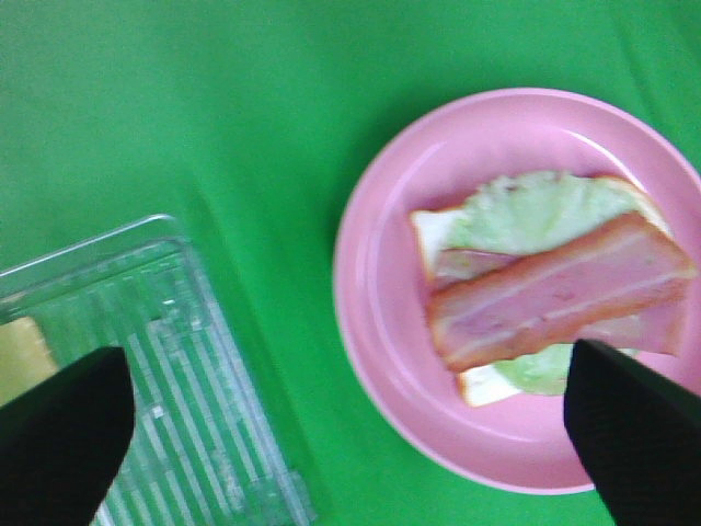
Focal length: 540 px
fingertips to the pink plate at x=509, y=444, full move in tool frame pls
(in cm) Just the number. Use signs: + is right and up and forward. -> (9.1, -14.0, 13.7)
